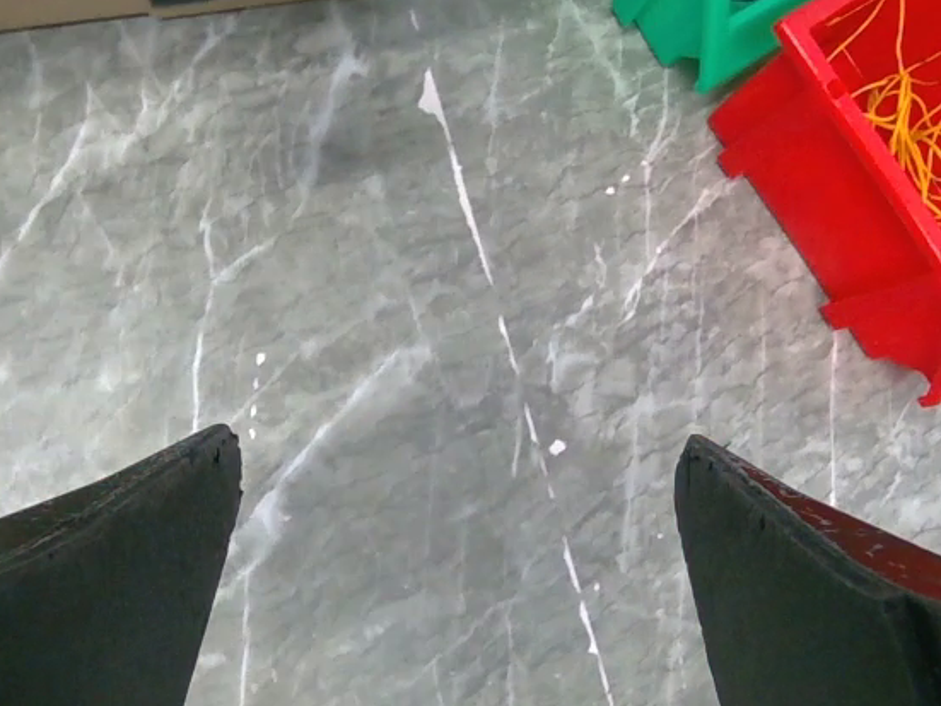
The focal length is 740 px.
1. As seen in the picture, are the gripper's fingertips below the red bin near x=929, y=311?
Yes.
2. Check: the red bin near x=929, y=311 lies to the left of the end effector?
no
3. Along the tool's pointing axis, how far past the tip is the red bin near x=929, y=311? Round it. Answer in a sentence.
The red bin near x=929, y=311 is 13 cm ahead.
